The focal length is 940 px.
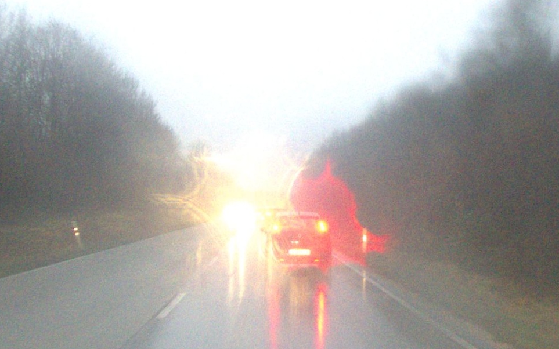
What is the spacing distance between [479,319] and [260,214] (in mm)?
46239

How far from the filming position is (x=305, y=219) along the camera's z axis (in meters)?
22.6

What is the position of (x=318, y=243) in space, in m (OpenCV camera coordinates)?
(0.94, 1.57, 22.41)

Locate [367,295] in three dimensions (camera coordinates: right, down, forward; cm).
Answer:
(293, 388, 3120)

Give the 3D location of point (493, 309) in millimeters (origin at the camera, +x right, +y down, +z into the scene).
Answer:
(3199, 1931, 13924)

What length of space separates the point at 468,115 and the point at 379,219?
54.6ft

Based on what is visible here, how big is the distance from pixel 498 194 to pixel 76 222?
13.7 metres

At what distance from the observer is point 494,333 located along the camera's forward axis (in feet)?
39.3

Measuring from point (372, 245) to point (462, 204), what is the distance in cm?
516

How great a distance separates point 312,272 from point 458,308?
777cm

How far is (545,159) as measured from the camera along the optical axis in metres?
24.4

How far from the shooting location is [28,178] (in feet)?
132

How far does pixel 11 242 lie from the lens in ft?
105

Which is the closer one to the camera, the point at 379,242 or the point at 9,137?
the point at 379,242

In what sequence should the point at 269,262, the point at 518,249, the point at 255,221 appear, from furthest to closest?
1. the point at 255,221
2. the point at 518,249
3. the point at 269,262

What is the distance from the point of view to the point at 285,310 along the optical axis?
73.2ft

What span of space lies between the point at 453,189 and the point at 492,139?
6583 mm

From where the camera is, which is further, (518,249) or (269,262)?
(518,249)

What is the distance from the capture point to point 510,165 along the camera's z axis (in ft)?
98.9

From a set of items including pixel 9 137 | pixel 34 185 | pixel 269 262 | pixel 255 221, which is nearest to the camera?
pixel 269 262

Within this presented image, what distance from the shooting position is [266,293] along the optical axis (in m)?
22.4

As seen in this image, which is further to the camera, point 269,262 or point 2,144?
point 2,144

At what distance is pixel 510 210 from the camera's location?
29.5m
